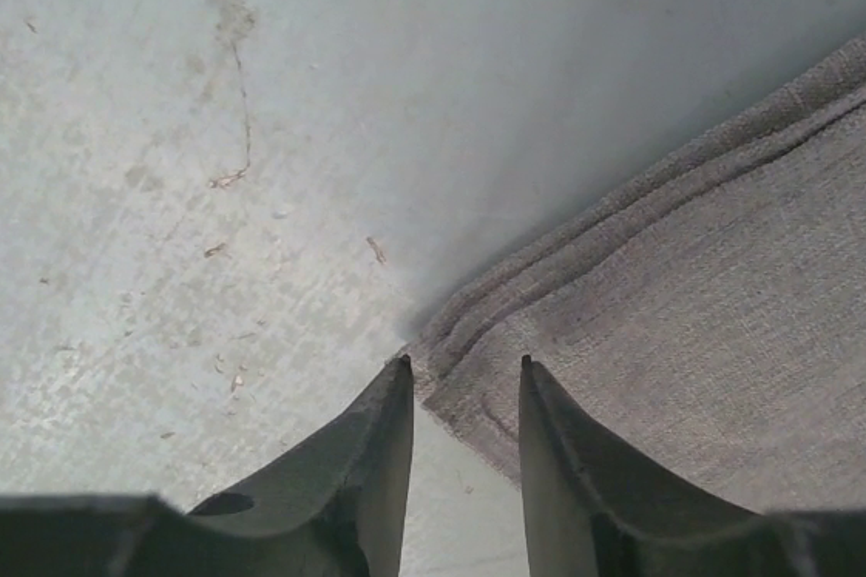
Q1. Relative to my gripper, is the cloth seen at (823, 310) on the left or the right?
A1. right

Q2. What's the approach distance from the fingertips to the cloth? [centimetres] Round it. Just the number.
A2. 2

